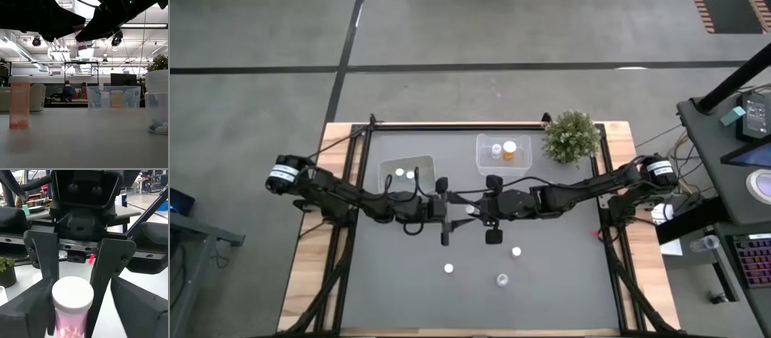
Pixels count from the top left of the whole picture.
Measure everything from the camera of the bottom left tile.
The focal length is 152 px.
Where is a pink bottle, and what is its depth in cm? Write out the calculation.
Pixel: (71, 306)
Edge pixels: (54, 307), (90, 307)
Size in pixels = 90 - 54 = 36 px
Actual size ≈ 2.1 cm
Depth = focal length × actual size / size in pixels = 152 × 2.1 / 36 = 8.9 cm
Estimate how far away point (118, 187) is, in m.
0.108
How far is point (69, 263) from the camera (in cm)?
57.1
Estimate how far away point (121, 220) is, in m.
0.868
